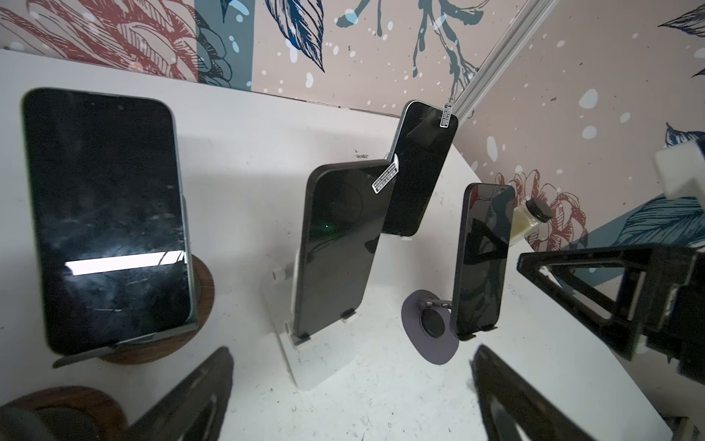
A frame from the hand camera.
Gripper-frame vertical error to the white stand at 316,362?
(A) up: 13.8 cm
(B) down: 13.8 cm
(B) down: 13.8 cm
left or right of the jaws: the white stand at 316,362
(A) left
(B) right
(A) left
Does the TCP fall short of the phone at 335,248 after 20 cm along its heading?
(A) No
(B) Yes
(A) No
How much reach is still needed along the approach axis to get level with the wooden stand at 203,290?
(A) 4.3 cm
(B) 7.1 cm
(C) 20.0 cm
(D) 11.9 cm
(D) 11.9 cm
